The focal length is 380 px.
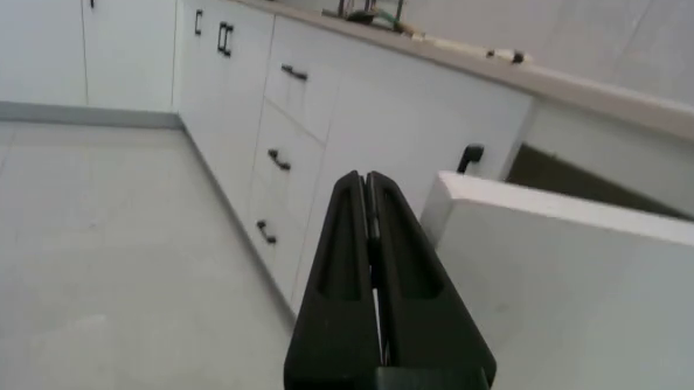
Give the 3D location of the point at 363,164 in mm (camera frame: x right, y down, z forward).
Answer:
(30, -56, 715)

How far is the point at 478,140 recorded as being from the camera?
1.609 feet

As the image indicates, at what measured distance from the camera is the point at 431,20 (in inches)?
55.04

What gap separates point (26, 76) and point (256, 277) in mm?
1626

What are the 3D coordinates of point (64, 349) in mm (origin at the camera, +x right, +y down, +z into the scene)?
(-627, 344, 825)

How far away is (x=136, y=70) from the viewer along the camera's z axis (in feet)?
6.46

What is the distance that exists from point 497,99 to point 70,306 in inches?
41.87

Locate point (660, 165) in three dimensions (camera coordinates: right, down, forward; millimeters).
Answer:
(271, -26, 333)

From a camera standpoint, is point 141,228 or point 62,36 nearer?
point 141,228

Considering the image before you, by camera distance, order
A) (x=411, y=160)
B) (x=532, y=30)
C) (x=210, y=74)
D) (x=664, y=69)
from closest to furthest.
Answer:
(x=411, y=160) < (x=664, y=69) < (x=532, y=30) < (x=210, y=74)

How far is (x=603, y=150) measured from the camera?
0.37 meters

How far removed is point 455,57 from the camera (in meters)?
0.52

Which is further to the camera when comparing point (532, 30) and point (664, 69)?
point (532, 30)

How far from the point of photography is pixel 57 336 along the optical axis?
850 millimetres

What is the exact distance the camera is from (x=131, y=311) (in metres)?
0.96

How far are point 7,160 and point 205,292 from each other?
117.3 centimetres

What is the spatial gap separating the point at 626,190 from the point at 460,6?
1.13m

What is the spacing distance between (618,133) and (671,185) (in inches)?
2.50

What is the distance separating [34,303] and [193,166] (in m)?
0.96

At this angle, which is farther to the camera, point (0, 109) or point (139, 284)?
point (0, 109)

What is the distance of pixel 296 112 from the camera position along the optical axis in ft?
3.18

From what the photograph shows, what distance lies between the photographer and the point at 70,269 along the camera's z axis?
3.422 ft

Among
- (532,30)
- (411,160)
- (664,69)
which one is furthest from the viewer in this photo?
(532,30)
